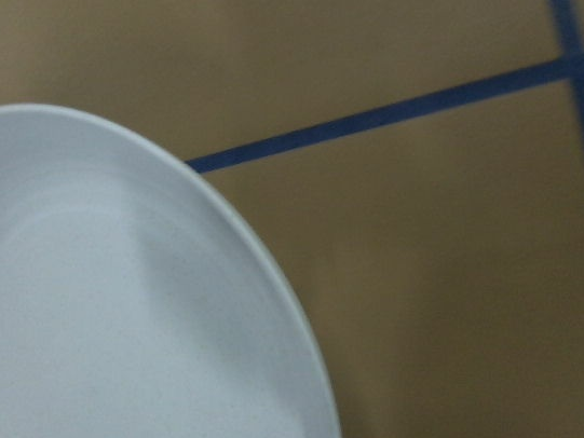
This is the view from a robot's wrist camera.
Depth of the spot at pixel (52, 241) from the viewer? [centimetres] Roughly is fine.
19 cm.
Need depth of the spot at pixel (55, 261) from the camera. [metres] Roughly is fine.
0.20 m.
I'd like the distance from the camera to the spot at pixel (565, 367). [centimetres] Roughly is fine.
24 cm.
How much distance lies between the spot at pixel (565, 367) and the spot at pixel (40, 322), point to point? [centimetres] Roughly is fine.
24 cm.
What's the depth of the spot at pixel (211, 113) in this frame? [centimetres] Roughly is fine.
29 cm.
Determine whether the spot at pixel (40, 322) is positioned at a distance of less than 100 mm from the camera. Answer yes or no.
No.
